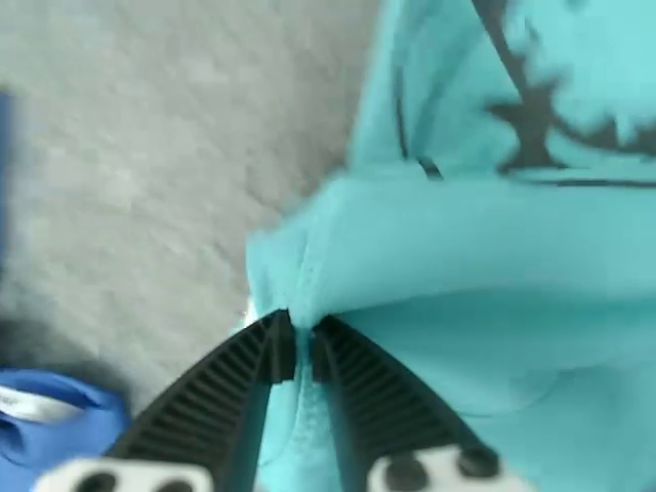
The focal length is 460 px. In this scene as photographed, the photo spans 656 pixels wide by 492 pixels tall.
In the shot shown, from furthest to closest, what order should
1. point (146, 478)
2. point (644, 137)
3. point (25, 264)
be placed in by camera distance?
1. point (25, 264)
2. point (644, 137)
3. point (146, 478)

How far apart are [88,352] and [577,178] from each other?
0.208 metres

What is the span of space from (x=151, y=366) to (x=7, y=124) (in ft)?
0.410

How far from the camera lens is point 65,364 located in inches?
8.35

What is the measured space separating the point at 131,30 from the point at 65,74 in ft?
0.118

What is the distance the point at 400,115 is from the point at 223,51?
7.9 centimetres

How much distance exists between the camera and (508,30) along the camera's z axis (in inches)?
5.86

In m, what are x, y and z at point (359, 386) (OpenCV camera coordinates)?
(0.007, 0.030, 0.099)

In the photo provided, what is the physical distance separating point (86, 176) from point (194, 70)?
0.067m

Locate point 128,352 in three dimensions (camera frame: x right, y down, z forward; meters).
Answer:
(-0.088, 0.046, 0.205)

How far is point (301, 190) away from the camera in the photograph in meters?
0.183

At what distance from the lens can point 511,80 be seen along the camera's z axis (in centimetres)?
14.9

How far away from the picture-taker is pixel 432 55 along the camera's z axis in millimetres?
153

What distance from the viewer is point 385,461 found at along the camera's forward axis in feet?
0.251

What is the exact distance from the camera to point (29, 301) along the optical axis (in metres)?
0.213

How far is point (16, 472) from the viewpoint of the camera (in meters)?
0.189

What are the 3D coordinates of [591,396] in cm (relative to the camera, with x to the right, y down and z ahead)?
(8.6, 4.8, 15.0)

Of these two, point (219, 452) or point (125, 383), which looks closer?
point (219, 452)

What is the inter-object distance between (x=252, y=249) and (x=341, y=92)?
0.231 ft

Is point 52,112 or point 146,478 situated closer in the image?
point 146,478

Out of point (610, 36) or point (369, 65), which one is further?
point (369, 65)

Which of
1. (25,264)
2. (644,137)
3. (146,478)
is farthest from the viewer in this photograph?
(25,264)

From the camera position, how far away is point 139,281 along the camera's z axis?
201 millimetres
